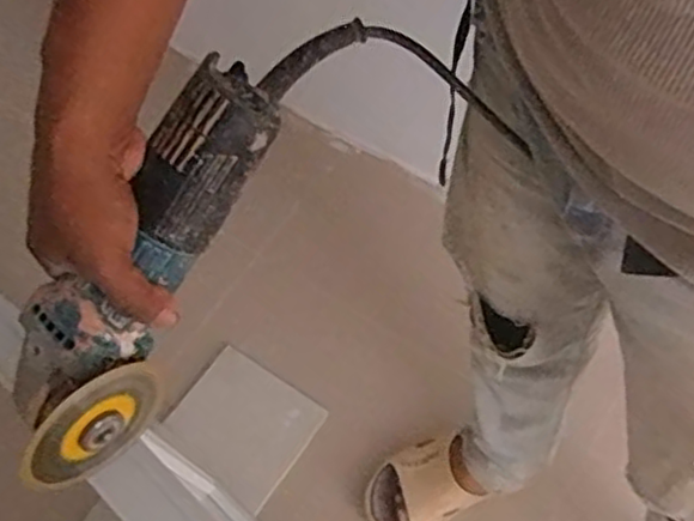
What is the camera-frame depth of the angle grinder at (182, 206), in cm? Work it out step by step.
Opposite edges: (215, 55), (29, 483)
Real size parallel to the image plane ≈ 27.5 cm
Size in the image = √((215 − 29)² + (483 − 55)²) = 467 px
Focal length ≈ 790 px
Depth = focal length × real size / size in the image = 790 × 27.5 / 467 = 46.5 cm
